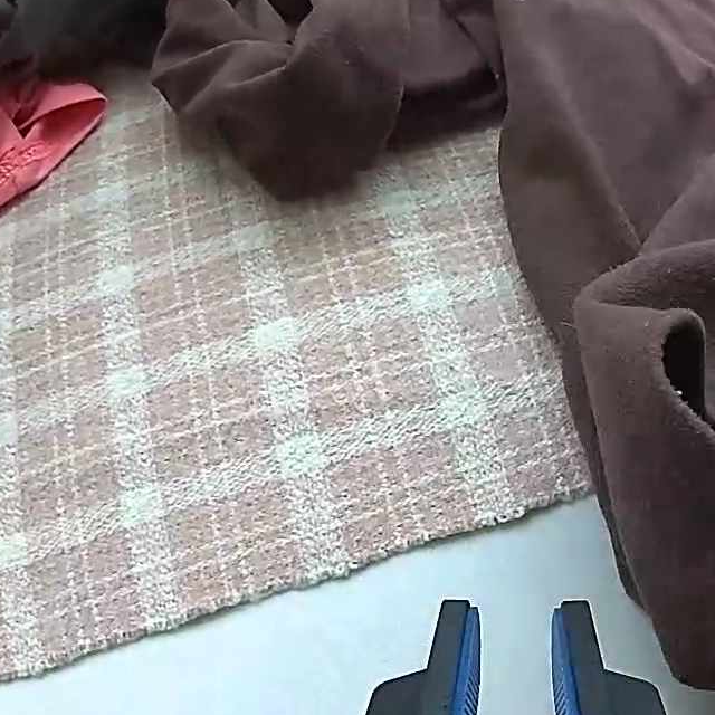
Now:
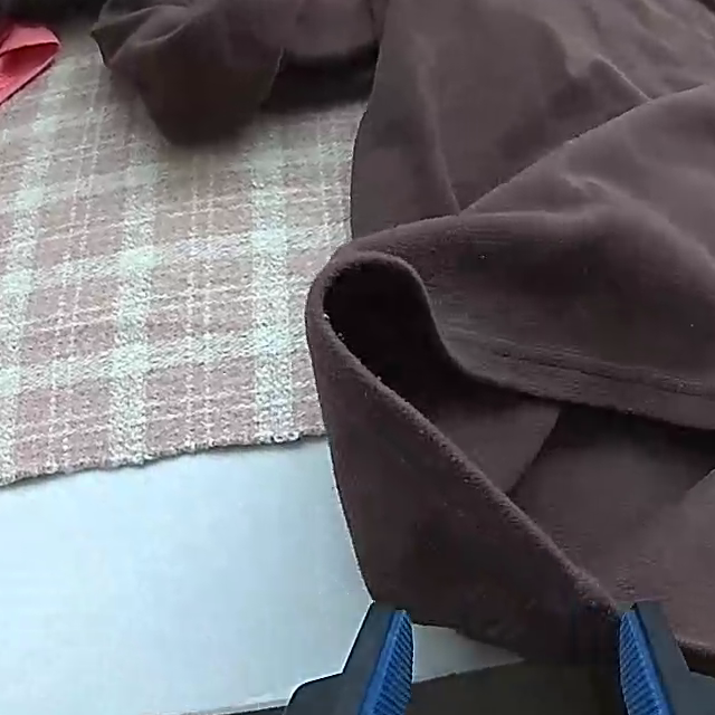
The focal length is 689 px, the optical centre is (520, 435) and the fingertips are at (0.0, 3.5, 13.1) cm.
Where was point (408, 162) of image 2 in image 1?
[570, 193]
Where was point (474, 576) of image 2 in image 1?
out of view
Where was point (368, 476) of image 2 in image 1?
out of view
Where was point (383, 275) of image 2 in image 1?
[688, 328]
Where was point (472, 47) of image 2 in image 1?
[582, 61]
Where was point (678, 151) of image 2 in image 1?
out of view
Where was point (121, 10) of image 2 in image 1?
[180, 53]
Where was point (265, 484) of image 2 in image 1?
[497, 569]
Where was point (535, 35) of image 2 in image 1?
[644, 42]
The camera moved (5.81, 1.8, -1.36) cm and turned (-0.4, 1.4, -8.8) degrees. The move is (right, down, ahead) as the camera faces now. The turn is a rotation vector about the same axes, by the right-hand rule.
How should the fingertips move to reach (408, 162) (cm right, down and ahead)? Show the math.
Same point in image 1: (570, 193)
Lens distortion: large, but it has little effect on this depth
Without the rotation = (570, 193) rotated by (0.4, -1.4, 8.8) degrees = (590, 197)
Disparity in x = 590 - 408 = 182 px
Pixels from centre = 590 - 520 = 70 px
Depth = (focal length * move right - pixels from centre * move ahead) / disparity = (689 * 5.81 - 70 * (-1.36)) / 182 = (4003.09 - (-95.2)) / 182 = 4098.29 / 182 = 22.5 cm
Right of the camera ~ -3.9 cm
Down from the camera ~ -9.5 cm
From the fingertips = (right, down, depth) - fingertips = (-3.9, -9.5, 22.5) - (0.0, 3.5, 13.1) = (-3.9, -13.0, 9.4) cm
Between the fingers? no
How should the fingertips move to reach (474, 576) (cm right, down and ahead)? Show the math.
Same point in image 1: out of view, so can't triangulate
Estimated depth ~ 14.8 cm
Right of the camera = (x - centre x) * depth / focal length = (474 - 520) * 14.8 / 689 = -1.0 cm
Down from the camera = (y - centre y) * depth / focal length = (576 - 435) * 14.8 / 689 = 3.0 cm
From the fingertips = (right, down, depth) - fingertips = (-1.0, 3.0, 14.8) - (0.0, 3.5, 13.1) = (-1.0, -0.5, 1.7) cm
Between the fingers? no
